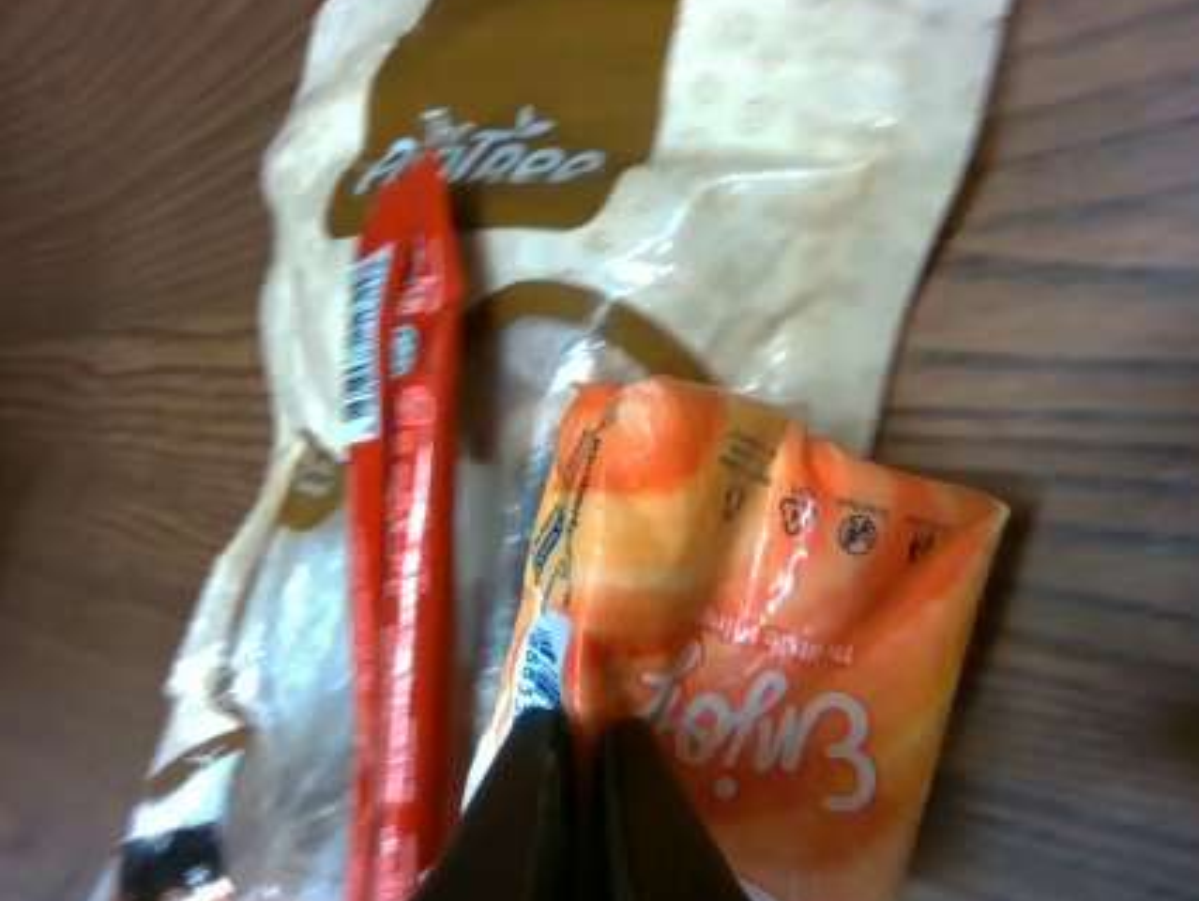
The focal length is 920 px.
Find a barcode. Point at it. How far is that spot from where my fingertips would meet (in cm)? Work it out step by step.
Where the fingertips would meet: pixel (595, 762), depth ≈ 9.5 cm
Barcode: pixel (370, 271), depth ≈ 14.8 cm
Forward = object depth - fingertip depth = 14.8 - 9.5 = 5.3 cm
Right of the fingertips ≈ -3.7 cm
Down from the fingertips ≈ -6.0 cm
Straight-line distance = sqrt(forward^2 + right^2 + down^2) = sqrt(5.3^2 + (-3.7)^2 + (-6.0)^2) = 8.8 cm
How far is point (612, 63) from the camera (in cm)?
13.8
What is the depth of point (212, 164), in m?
0.24
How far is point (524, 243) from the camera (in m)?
0.13
